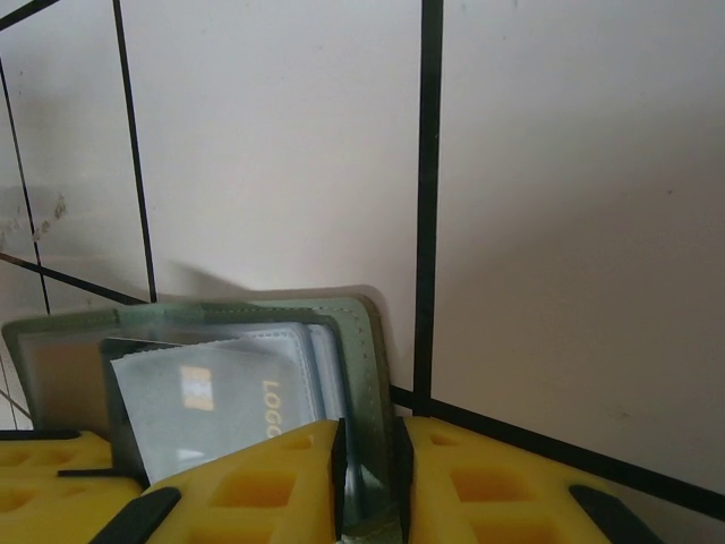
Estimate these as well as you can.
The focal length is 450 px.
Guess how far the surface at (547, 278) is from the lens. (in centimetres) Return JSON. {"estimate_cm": 6.9}
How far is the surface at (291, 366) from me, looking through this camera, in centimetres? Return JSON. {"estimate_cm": 9.8}
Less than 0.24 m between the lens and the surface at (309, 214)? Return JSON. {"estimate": true}
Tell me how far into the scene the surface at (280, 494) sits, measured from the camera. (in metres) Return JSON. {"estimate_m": 0.070}
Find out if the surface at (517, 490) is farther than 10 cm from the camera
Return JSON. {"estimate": false}
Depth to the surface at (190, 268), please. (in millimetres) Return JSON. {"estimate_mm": 129}
